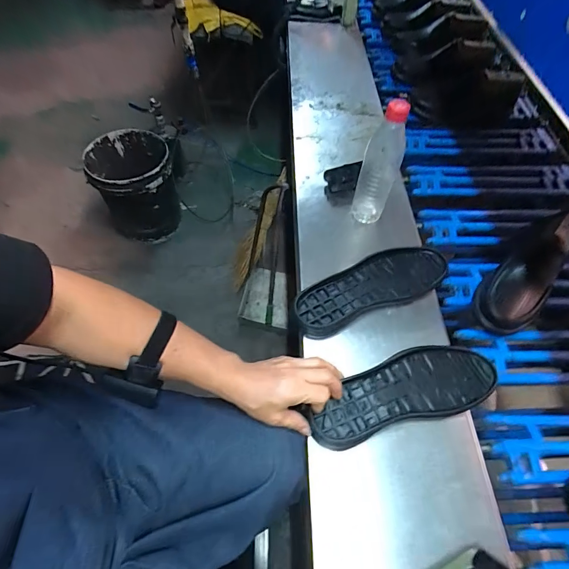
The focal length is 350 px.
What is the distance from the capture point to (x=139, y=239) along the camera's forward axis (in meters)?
1.551

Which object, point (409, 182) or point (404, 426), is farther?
point (409, 182)

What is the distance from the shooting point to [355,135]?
0.843 m

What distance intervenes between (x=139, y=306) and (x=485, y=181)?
0.800 metres

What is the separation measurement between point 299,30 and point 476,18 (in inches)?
21.38

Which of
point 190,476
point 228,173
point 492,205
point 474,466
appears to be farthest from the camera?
point 228,173

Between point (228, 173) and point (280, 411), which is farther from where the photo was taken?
point (228, 173)

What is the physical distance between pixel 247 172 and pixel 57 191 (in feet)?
3.220

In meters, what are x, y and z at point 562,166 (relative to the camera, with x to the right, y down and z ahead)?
(0.676, -0.287, 0.854)

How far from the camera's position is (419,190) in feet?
2.627

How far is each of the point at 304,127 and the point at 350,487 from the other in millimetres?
772

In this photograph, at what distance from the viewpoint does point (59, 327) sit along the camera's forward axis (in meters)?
0.352

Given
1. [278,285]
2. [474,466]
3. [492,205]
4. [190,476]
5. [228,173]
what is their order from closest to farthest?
[190,476] → [474,466] → [492,205] → [278,285] → [228,173]

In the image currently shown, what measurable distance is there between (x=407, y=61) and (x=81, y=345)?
1141 mm

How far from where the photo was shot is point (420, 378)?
1.693 feet

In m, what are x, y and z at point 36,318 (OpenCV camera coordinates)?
(-0.227, 0.031, 0.320)

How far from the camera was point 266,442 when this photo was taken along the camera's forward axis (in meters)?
0.430

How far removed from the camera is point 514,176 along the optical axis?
82.4 cm

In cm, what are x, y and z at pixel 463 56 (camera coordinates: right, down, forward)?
(47.5, -60.2, 92.9)

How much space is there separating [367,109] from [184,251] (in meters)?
0.986

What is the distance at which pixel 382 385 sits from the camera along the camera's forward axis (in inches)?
20.14

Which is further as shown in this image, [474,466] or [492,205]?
[492,205]

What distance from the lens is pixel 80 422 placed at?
41.6 centimetres
